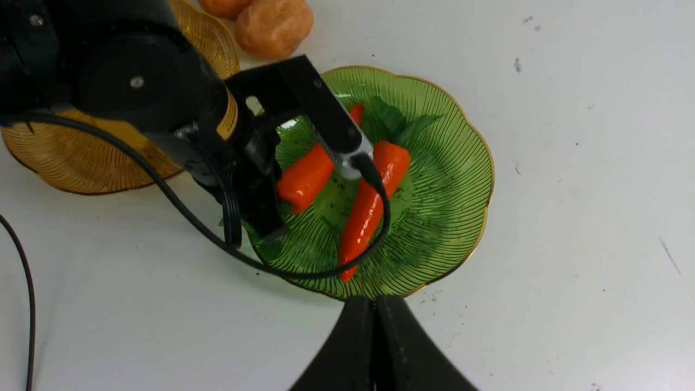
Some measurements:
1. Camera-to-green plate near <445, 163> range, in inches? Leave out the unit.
19.9
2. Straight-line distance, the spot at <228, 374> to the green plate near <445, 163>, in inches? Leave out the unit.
11.4
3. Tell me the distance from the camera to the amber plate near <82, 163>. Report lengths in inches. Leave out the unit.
20.4
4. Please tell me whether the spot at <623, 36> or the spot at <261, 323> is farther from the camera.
spot at <623, 36>
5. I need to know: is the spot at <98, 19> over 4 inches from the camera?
Yes
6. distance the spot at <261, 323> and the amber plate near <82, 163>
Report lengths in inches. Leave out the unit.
10.1
